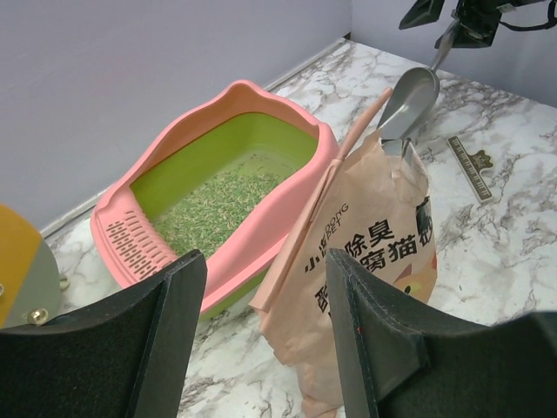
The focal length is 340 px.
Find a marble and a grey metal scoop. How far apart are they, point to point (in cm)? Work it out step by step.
Marble: pixel (496, 244), depth ≈ 47.9 cm
Grey metal scoop: pixel (411, 104), depth ≈ 59.4 cm
Difference in the image plane ≈ 24.7 cm
Depth difference = 59.4 − 47.9 = 11.5 cm
Distance = √(difference in the image plane² + depth difference²) = √(24.7² + 11.5²) = 27.2 cm
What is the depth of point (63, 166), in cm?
60.7
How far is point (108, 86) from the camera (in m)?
0.587
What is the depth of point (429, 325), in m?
0.067
